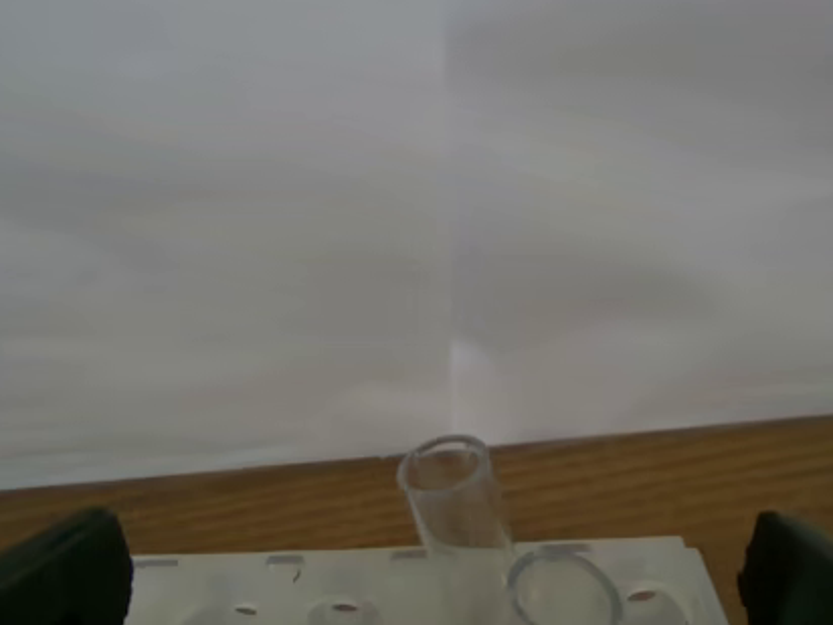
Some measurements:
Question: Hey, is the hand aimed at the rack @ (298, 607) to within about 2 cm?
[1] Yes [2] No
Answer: [2] No

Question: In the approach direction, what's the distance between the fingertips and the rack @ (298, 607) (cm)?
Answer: 2.5 cm.

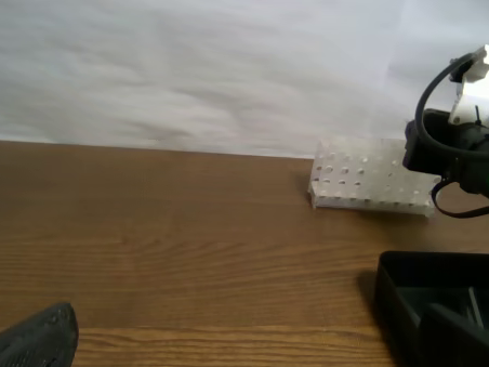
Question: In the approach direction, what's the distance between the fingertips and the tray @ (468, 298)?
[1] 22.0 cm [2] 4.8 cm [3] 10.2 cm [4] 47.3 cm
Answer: [1] 22.0 cm

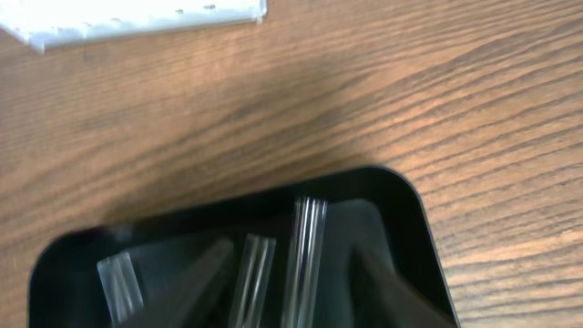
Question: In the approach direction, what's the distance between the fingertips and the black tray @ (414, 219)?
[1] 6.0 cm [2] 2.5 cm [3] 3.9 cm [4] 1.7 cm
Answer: [3] 3.9 cm

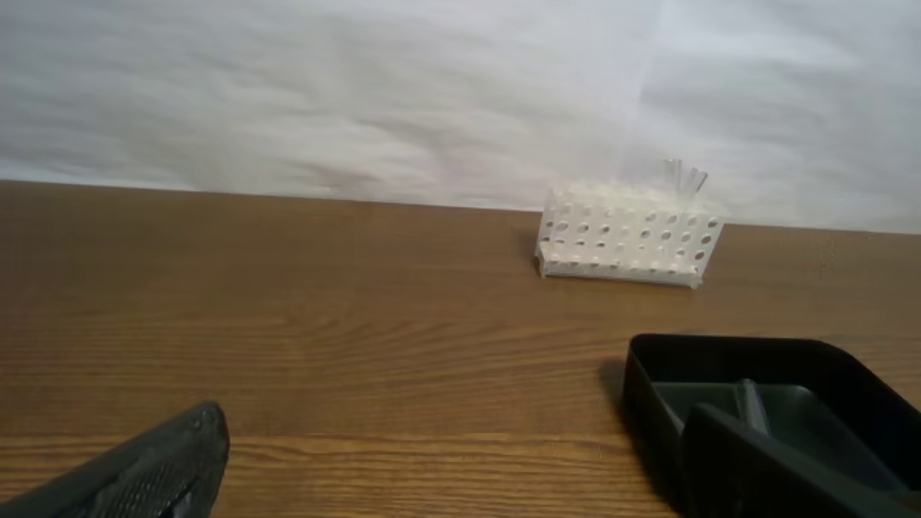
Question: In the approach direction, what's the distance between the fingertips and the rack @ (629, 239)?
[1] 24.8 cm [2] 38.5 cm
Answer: [2] 38.5 cm

